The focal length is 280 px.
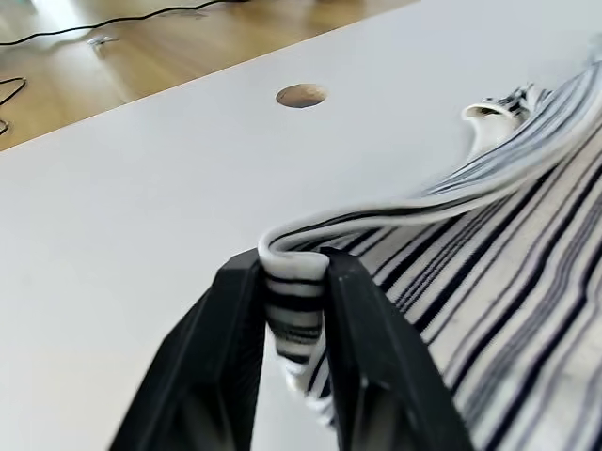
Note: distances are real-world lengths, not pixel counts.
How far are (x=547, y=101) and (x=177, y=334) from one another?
28.4 centimetres

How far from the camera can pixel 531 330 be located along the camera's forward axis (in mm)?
120

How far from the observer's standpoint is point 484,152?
0.598 ft

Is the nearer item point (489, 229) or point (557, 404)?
point (557, 404)

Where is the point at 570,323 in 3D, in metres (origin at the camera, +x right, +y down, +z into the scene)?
(0.113, 0.035, 0.120)

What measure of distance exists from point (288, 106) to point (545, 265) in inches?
9.17

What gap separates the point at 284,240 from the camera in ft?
0.31

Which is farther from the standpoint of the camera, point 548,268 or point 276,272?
point 548,268

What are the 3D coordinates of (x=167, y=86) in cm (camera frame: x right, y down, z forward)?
(-15.8, -17.9, 33.2)

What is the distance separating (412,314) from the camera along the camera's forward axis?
0.13 meters

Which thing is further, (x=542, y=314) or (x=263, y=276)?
(x=542, y=314)

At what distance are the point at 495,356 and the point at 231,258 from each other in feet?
0.37

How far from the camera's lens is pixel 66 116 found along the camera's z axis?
30.5 centimetres

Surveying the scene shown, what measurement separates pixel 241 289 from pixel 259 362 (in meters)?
0.02

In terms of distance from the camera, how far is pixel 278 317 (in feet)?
0.28

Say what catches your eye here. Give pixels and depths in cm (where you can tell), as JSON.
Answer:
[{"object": "warm wooden floor", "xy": [142, 48], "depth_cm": 42.6}, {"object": "thin dark cable", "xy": [141, 18]}]

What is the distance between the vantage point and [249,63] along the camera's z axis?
1.138 ft

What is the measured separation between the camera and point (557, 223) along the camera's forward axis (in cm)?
15.1
